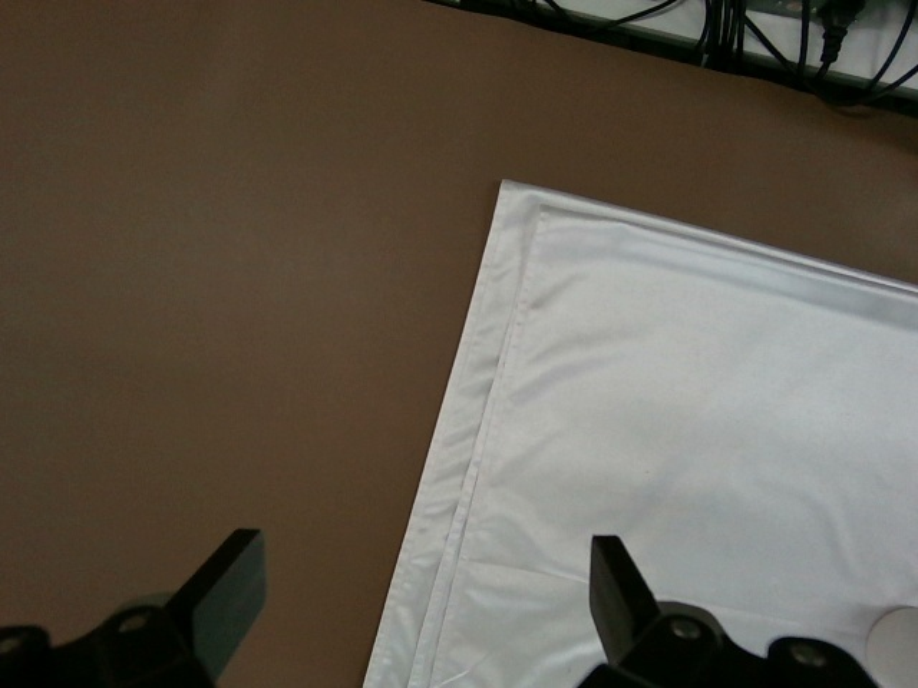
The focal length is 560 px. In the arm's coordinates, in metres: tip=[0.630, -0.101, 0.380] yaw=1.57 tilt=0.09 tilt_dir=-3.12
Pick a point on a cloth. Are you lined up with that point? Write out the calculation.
Cloth: at (683, 390)
Where the gripper would land: (455, 413)
Offset right in the image ≈ 0.225 m
Offset up in the image ≈ 0.018 m
Image right, in the arm's axes = (cos(yaw), sin(yaw)) = (cos(1.57), sin(1.57)) = (0.001, 1.000)
Image up, in the arm's axes = (-sin(yaw), cos(yaw)) = (-1.000, 0.001)
Move = offset right · image right + offset up · image up = 0.225 · (0.001, 1.000) + 0.018 · (-1.000, 0.001) = (-0.018, 0.225) m
Goal = tip + move = (0.630, -0.101) + (-0.018, 0.225) = (0.612, 0.124) m
Distance to move = √((-0.018)² + 0.225²) = 0.226 m
Lined up (within 0.02 m)? 0.226 ≥ 0.02, so no
